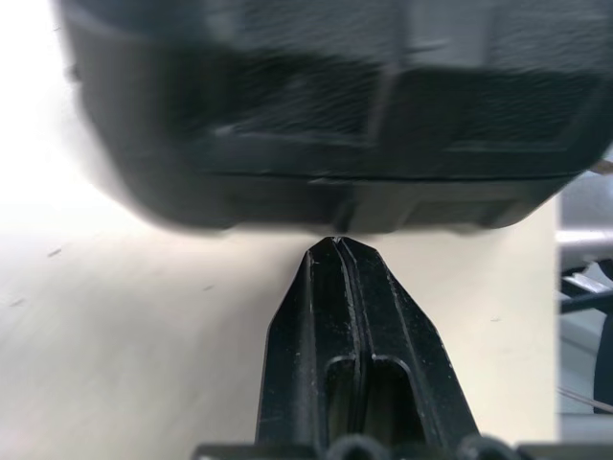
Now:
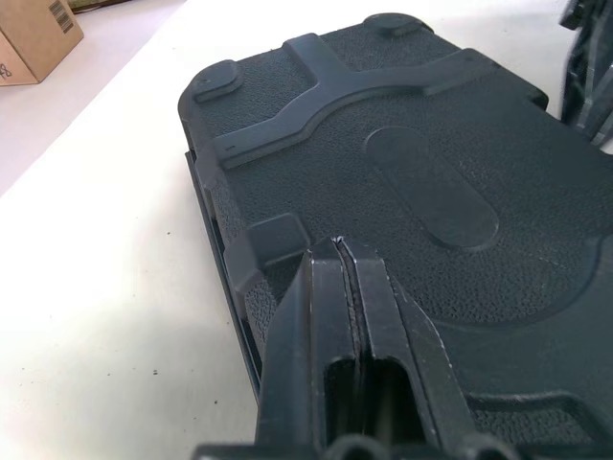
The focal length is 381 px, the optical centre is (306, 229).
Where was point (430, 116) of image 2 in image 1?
out of view
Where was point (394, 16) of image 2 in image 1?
out of view
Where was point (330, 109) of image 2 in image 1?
out of view
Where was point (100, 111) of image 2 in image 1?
out of view
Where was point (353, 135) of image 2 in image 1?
out of view
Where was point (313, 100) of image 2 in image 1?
out of view
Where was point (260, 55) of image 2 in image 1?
out of view
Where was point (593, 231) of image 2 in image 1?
out of view
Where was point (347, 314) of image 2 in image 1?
on the gripper
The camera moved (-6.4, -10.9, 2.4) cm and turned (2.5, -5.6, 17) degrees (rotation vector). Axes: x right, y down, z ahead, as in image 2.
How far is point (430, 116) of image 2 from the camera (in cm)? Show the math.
In image 1: out of view, so can't triangulate
Depth by eye ≈ 14.3 cm
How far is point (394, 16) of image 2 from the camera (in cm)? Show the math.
In image 1: out of view, so can't triangulate
Depth by eye ≈ 18.9 cm
